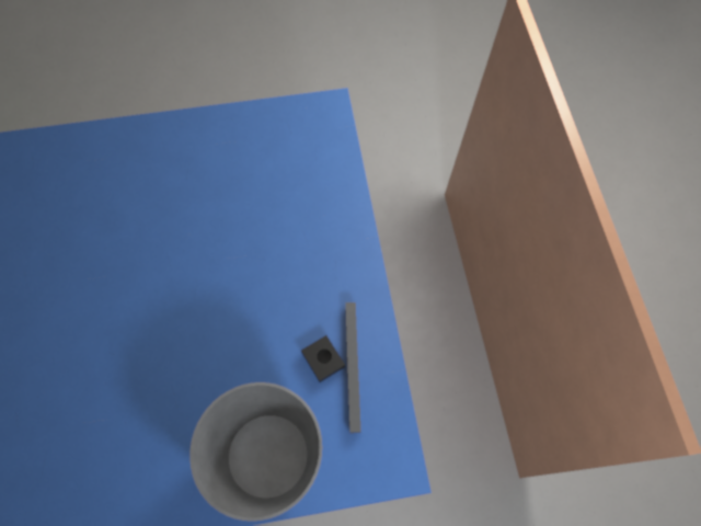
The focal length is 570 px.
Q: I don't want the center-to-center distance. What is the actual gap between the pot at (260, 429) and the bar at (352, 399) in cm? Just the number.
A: 7
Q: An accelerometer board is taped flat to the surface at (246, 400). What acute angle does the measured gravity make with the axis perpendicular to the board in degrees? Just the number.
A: 79
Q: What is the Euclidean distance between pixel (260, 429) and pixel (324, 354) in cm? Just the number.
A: 19
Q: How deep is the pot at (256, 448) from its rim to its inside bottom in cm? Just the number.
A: 15
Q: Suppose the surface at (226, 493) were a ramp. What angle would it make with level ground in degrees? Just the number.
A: 78
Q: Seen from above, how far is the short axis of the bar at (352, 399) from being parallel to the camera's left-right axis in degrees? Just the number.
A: 3
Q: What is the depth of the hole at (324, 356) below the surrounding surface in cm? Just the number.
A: 2
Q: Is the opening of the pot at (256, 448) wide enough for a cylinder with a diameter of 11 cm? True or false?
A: True
